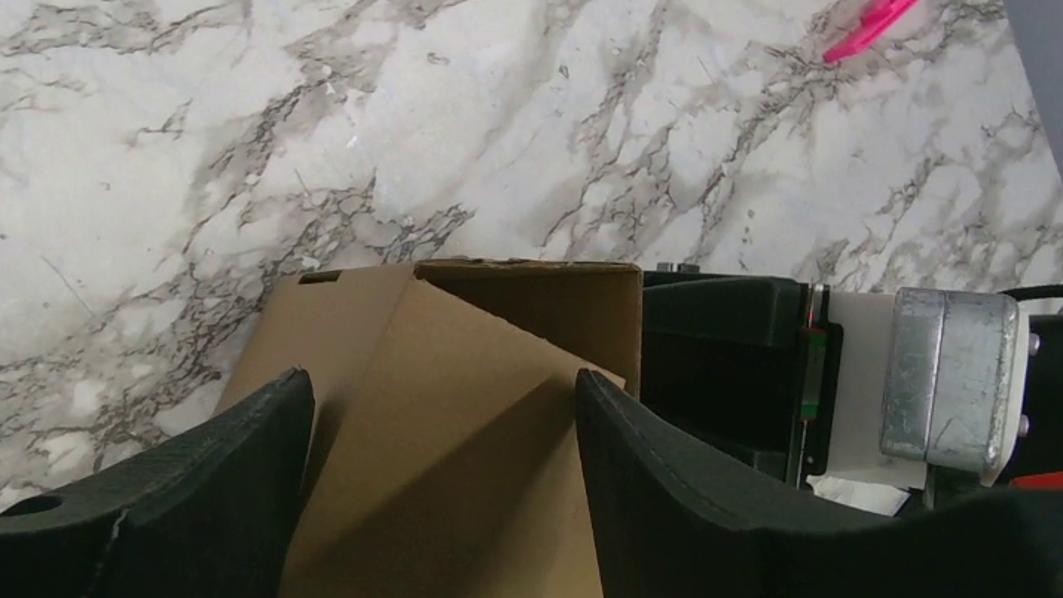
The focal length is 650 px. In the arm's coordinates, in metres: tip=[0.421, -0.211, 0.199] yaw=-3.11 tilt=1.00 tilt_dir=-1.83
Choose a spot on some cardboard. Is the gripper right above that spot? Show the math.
Cardboard: pixel (442, 561)
Going straight down, the gripper lands at: (305, 364)
Error right in the picture ≈ 0.001 m
Error up in the picture ≈ -0.040 m
Picture right, in the arm's axes = (cos(yaw), sin(yaw)) = (cos(-3.11), sin(-3.11)) = (-1.000, -0.032)
Picture up, in the arm's axes = (-sin(yaw), cos(yaw)) = (0.032, -1.000)
Move = error right × picture right + error up × picture up = 0.001 × (-1.000, -0.032) + (-0.040) × (0.032, -1.000) = (-0.002, 0.040) m
Goal = tip + move = (0.421, -0.211) + (-0.002, 0.040) = (0.419, -0.171) m
Distance to move = √((-0.002)² + 0.040²) = 0.040 m
Lined up (within 0.02 m)? 0.040 ≥ 0.02, so no
